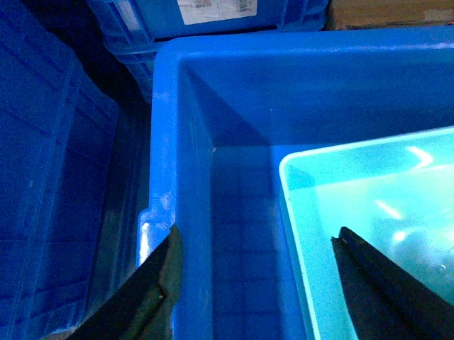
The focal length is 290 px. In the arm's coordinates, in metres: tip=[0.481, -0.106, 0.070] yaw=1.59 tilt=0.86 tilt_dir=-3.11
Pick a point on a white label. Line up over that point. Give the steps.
White label: pixel (220, 13)
Going straight down, the gripper lands at: (250, 263)
Offset right in the picture: about -0.024 m
Offset up in the picture: about 0.281 m
Picture right, in the arm's axes = (cos(yaw), sin(yaw)) = (cos(1.59), sin(1.59)) = (-0.019, 1.000)
Picture up, in the arm's axes = (-sin(yaw), cos(yaw)) = (-1.000, -0.019)
Move = offset right * picture right + offset up * picture up = -0.024 * (-0.019, 1.000) + 0.281 * (-1.000, -0.019) = (-0.281, -0.029) m
Goal = tip + move = (0.481, -0.106) + (-0.281, -0.029) = (0.200, -0.135) m
Length of the move = sqrt((-0.281)^2 + (-0.029)^2) = 0.282 m
Already lined up (within 0.02 m)? 0.282 >= 0.02, so no
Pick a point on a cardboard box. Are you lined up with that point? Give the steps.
Cardboard box: pixel (349, 14)
Going straight down, the gripper lands at: (250, 263)
Offset right in the picture: about 0.145 m
Offset up in the picture: about 0.313 m
Picture right, in the arm's axes = (cos(yaw), sin(yaw)) = (cos(1.59), sin(1.59)) = (-0.019, 1.000)
Picture up, in the arm's axes = (-sin(yaw), cos(yaw)) = (-1.000, -0.019)
Move = offset right * picture right + offset up * picture up = 0.145 * (-0.019, 1.000) + 0.313 * (-1.000, -0.019) = (-0.316, 0.139) m
Goal = tip + move = (0.481, -0.106) + (-0.316, 0.139) = (0.165, 0.033) m
Length of the move = sqrt((-0.316)^2 + 0.139^2) = 0.345 m
Lined up (within 0.02 m)? 0.345 >= 0.02, so no
